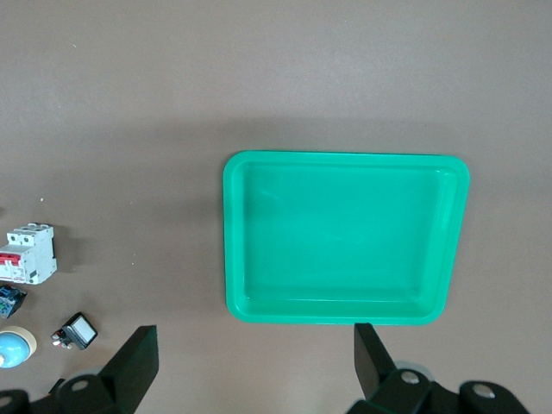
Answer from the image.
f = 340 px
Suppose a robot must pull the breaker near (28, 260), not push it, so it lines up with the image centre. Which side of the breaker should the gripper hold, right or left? Right.
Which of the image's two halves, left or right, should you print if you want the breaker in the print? Left.
